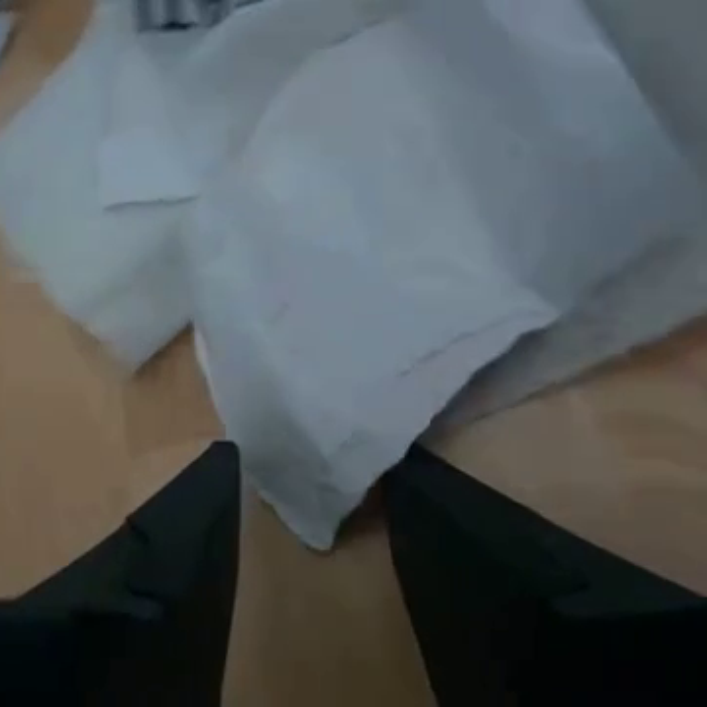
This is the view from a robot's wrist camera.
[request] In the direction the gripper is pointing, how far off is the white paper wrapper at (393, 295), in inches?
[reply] Around 0.4 in.
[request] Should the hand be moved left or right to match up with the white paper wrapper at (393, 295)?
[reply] Right.
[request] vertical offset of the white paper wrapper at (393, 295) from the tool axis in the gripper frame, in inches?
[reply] 1.1 in up.
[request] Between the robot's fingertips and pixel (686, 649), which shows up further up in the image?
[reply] The robot's fingertips.
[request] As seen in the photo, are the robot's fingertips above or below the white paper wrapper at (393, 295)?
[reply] Below.
